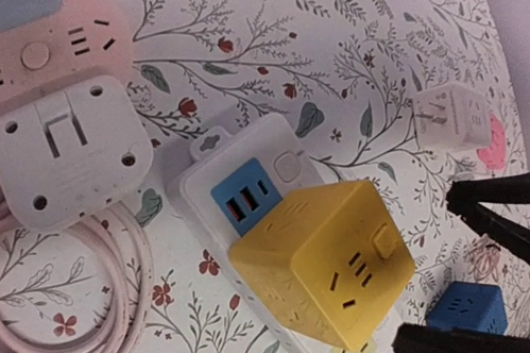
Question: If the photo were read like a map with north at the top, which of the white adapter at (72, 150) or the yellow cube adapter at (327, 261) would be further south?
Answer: The yellow cube adapter.

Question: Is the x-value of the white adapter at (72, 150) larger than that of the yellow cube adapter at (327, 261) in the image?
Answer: No.

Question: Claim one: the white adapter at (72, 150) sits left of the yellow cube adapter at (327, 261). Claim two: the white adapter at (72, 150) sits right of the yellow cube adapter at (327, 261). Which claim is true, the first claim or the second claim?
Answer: The first claim.

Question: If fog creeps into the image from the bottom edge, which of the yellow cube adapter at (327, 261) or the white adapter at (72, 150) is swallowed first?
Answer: The yellow cube adapter.

